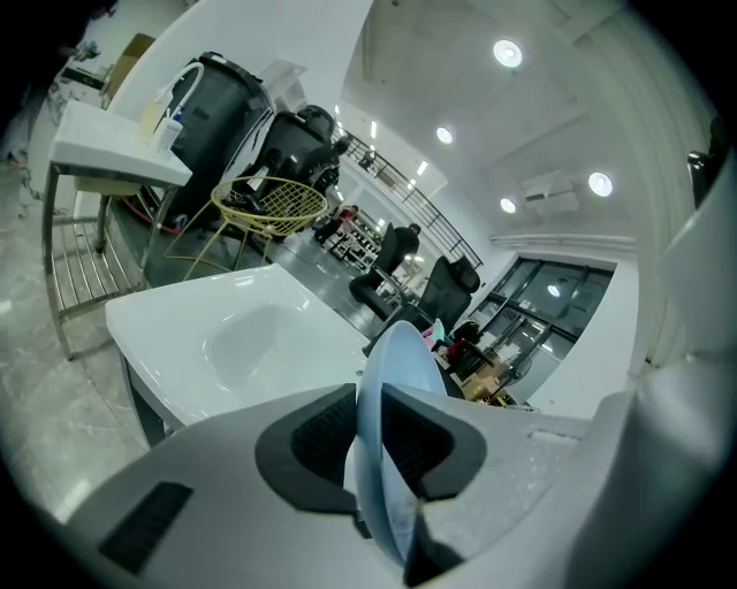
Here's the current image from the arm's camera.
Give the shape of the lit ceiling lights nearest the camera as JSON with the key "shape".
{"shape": "round"}
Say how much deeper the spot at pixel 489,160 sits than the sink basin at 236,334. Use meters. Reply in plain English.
3.61 m.
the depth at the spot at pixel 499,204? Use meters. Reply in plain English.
4.70 m from the camera.
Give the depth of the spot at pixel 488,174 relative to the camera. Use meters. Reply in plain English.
4.25 m or so.
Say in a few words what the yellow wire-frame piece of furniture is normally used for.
Sitting on
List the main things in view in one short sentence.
There is a white sink, a light blue dish held in a black gripper, a metal-framed stand, a dark bin, a yellow wire chair, black office chairs, cardboard boxes, windows and ceiling lights.
